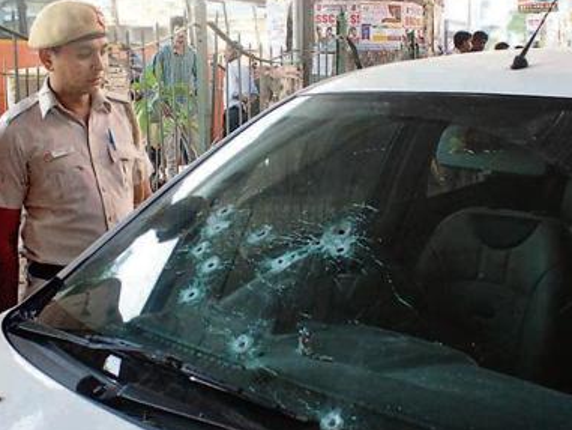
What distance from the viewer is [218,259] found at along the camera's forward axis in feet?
6.46

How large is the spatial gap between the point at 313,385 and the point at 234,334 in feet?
0.88

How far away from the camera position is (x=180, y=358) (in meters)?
1.62

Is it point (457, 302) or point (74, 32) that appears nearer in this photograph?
point (457, 302)

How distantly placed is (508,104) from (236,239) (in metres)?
0.70

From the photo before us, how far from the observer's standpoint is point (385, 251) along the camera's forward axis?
195 centimetres

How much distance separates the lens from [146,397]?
1489 millimetres

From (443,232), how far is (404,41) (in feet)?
11.7

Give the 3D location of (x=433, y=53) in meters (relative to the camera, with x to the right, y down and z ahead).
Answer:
(1.07, -1.18, 6.01)

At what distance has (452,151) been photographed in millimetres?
2067

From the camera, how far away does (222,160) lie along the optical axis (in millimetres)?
2140

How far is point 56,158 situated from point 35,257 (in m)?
0.37

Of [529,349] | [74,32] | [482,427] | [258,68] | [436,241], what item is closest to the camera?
[482,427]

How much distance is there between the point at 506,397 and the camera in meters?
1.46

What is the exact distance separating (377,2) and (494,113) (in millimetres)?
3608

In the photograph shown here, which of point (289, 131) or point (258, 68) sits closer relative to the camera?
point (289, 131)

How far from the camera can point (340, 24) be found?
5.22 m

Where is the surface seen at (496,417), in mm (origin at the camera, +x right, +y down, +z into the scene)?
(347, 335, 1388)

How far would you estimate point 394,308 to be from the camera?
1.78 metres

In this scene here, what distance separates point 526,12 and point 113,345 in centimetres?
1155

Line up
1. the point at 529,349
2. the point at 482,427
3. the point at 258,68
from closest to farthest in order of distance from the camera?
the point at 482,427, the point at 529,349, the point at 258,68

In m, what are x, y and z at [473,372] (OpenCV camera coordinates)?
(0.35, 0.29, 1.55)
